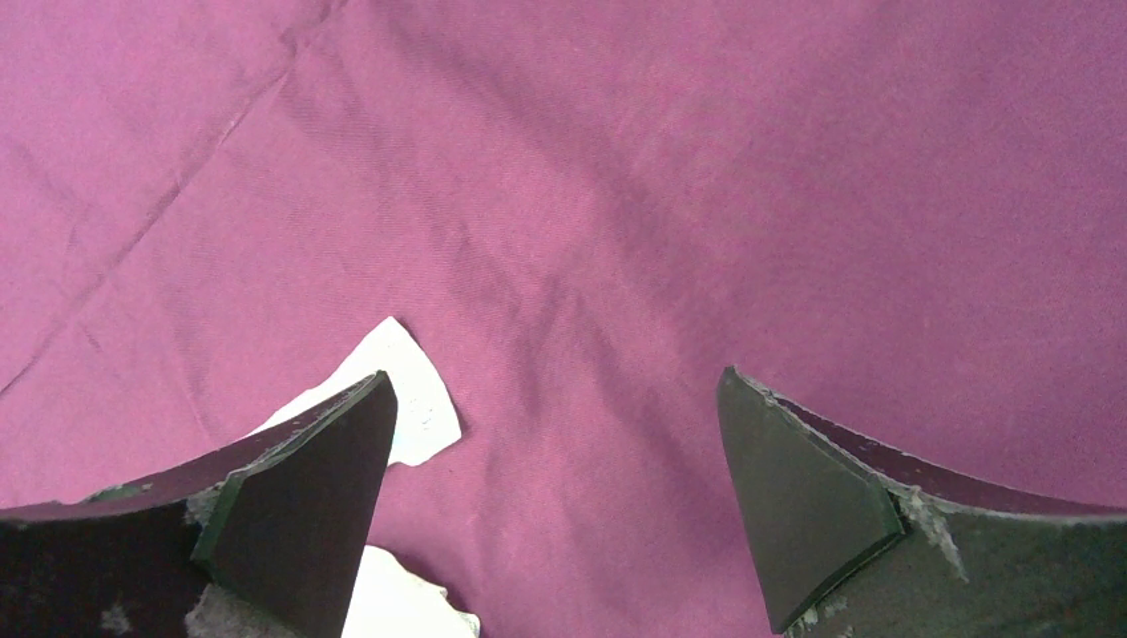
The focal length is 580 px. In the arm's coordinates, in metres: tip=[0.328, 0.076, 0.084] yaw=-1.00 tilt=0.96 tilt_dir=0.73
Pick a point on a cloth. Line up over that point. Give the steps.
Cloth: at (643, 193)
Spot straight below the gripper: (600, 374)
Gap right in the image ≈ 0.018 m
Gap up in the image ≈ 0.069 m
Image right, in the arm's axes = (cos(yaw), sin(yaw)) = (cos(-1.00), sin(-1.00)) = (0.540, -0.841)
Image up, in the arm's axes = (-sin(yaw), cos(yaw)) = (0.841, 0.540)
Move = gap right × image right + gap up × image up = 0.018 × (0.540, -0.841) + 0.069 × (0.841, 0.540) = (0.068, 0.022) m
New position = tip + move = (0.328, 0.076) + (0.068, 0.022) = (0.396, 0.098) m
Distance to move = √(0.068² + 0.022²) = 0.071 m
Already lined up (within 0.02 m)? 0.071 ≥ 0.02, so no
